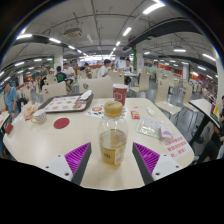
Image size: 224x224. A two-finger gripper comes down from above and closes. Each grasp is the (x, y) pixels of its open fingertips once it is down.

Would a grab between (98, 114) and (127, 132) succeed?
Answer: Yes

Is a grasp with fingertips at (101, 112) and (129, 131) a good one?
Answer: Yes

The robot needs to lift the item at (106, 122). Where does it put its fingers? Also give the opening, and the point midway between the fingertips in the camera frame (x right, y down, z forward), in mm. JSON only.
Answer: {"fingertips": [[94, 123], [131, 123]], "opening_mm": 65, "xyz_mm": [1, 21, 149]}

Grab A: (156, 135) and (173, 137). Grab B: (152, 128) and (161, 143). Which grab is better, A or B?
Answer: A

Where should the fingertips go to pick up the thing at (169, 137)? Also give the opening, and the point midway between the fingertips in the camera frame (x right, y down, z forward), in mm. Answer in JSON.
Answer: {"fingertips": [[156, 135], [174, 137]], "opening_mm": 86, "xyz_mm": [213, 101, 294]}

